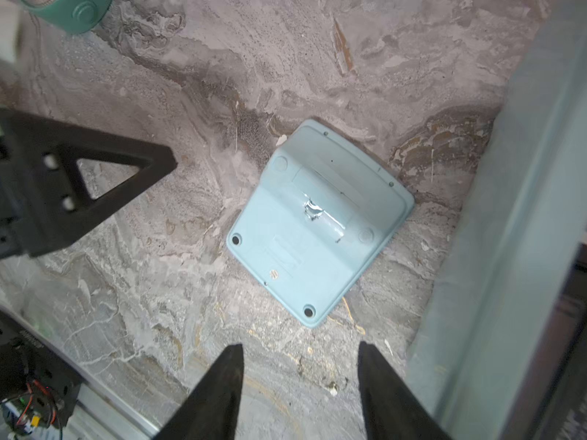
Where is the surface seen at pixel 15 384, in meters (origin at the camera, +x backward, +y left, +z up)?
(-0.317, 0.341, -0.189)

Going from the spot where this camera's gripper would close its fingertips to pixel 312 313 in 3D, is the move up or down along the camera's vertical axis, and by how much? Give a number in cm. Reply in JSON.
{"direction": "down", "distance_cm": 2.9}

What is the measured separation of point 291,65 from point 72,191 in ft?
0.66

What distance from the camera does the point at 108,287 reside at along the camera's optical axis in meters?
0.31

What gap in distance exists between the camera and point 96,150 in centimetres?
14.1

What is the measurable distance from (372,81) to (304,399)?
0.932 feet

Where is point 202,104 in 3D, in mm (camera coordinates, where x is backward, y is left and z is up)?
(-271, 99, 117)

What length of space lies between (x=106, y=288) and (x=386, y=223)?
33.7 centimetres

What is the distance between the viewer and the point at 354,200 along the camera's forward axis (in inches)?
7.62

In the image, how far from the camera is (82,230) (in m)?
0.14

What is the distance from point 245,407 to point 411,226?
23.6 centimetres

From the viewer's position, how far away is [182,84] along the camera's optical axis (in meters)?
0.28

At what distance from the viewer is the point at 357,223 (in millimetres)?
189

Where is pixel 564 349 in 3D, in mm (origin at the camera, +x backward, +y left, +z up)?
(-101, -115, -51)

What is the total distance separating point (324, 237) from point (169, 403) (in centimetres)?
25.8

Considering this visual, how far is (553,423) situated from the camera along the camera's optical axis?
10.3 centimetres

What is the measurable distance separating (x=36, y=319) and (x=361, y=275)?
444 mm

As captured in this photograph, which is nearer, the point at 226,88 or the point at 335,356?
the point at 335,356

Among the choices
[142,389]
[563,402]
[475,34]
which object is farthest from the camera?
[142,389]

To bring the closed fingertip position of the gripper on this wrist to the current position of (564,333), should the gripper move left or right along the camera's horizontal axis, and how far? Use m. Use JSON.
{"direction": "right", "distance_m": 0.111}

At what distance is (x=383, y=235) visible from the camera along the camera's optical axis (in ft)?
0.62

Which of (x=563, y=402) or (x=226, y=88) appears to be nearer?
(x=563, y=402)

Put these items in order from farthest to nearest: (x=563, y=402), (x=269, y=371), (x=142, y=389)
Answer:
(x=142, y=389)
(x=269, y=371)
(x=563, y=402)

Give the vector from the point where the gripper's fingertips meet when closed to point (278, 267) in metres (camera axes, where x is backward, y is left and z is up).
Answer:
(-0.134, 0.018, 0.008)

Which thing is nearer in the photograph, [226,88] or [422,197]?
[422,197]

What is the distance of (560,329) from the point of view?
10.1 centimetres

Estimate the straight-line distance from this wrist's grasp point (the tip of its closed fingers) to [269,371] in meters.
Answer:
0.18
